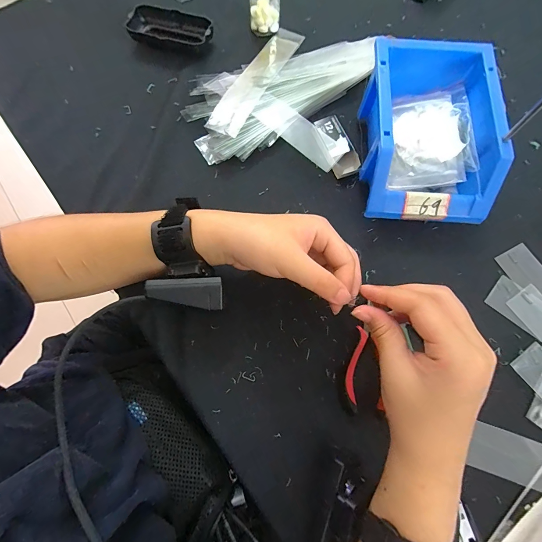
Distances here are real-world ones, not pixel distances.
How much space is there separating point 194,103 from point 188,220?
0.690 ft

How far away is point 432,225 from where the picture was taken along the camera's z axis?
342 mm

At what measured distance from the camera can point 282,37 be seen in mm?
410

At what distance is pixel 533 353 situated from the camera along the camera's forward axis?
0.979 ft

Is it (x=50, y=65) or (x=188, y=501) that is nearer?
(x=188, y=501)

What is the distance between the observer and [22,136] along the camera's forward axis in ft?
1.196

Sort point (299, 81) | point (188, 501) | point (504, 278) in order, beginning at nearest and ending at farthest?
point (188, 501), point (504, 278), point (299, 81)

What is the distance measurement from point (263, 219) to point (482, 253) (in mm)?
261

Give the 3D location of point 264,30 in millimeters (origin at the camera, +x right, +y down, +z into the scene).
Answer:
(-9, -331, 409)

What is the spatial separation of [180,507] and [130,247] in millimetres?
247

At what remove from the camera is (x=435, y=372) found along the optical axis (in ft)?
0.634

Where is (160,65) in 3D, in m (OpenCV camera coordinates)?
(-0.148, -0.275, 0.397)

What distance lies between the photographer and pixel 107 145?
0.370 meters

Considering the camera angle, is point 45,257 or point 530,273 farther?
point 530,273

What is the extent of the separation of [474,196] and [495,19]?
13.07 inches

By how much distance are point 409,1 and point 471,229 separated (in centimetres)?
36.0

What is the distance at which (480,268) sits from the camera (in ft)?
1.087

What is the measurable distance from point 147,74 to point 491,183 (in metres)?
0.430

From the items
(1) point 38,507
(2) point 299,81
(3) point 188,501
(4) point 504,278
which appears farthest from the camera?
(2) point 299,81

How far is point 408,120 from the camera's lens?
34.2 cm

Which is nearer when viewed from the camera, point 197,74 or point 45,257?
point 45,257

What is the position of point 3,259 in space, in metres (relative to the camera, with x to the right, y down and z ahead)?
(-0.233, -0.010, 0.258)

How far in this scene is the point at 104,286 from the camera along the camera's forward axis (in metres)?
0.288
